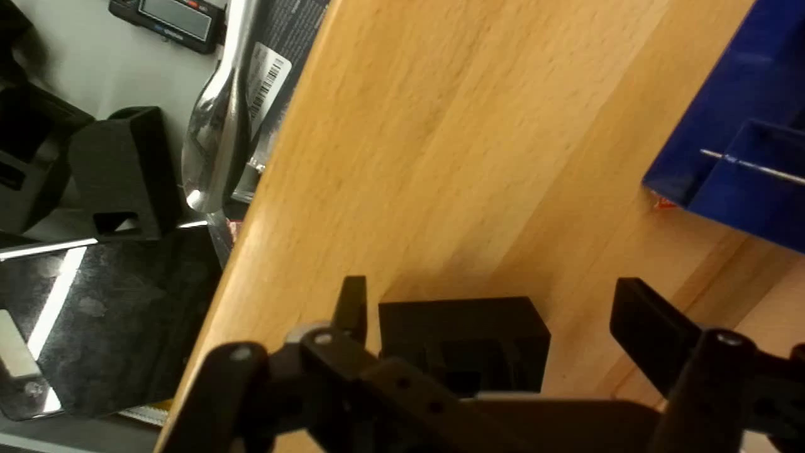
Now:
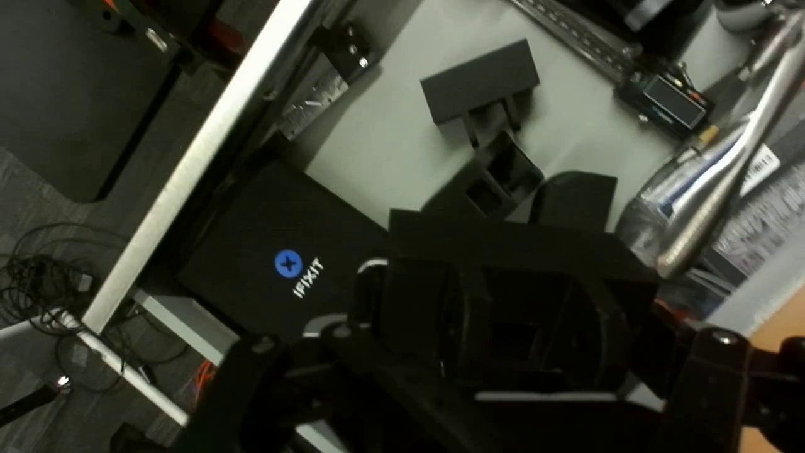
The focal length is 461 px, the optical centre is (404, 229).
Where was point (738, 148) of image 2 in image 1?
[231, 58]
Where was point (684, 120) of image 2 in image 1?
[194, 33]
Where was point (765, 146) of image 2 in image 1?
[267, 48]
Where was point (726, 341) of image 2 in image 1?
on the gripper
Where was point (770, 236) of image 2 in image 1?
hidden
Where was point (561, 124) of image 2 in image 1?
[87, 58]
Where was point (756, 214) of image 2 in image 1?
[293, 120]
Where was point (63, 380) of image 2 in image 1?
out of view
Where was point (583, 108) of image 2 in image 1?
[102, 35]
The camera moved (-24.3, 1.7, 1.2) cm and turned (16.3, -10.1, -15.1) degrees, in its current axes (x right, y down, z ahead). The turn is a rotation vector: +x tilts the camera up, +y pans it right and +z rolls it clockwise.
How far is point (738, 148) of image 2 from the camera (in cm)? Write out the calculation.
Same point in image 1: (231, 58)
Lens distortion: small
Without the rotation = (231, 58) rotated by (-16.3, 10.1, 15.1) degrees = (355, 175)
Parallax in x = 355 − 738 = -383 px
Pixels from centre = 355 − 404 = -49 px
Depth = (focal length × move right − pixels from centre × move ahead) ÷ parallax = (461 × (-24.3) − (-49) × 1.2) ÷ (-383) = (-11202.3 − (-58.8)) ÷ (-383) = -11143.5 ÷ (-383) = 29.1 cm
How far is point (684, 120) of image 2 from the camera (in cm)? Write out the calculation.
Same point in image 1: (194, 33)
Lens distortion: small
Without the rotation = (194, 33) rotated by (-16.3, 10.1, 15.1) degrees = (332, 149)
Parallax in x = 332 − 684 = -352 px
Pixels from centre = 332 − 404 = -72 px
Depth = (focal length × move right − pixels from centre × move ahead) ÷ parallax = (461 × (-24.3) − (-72) × 1.2) ÷ (-352) = (-11202.3 − (-86.4)) ÷ (-352) = -11115.9 ÷ (-352) = 31.6 cm
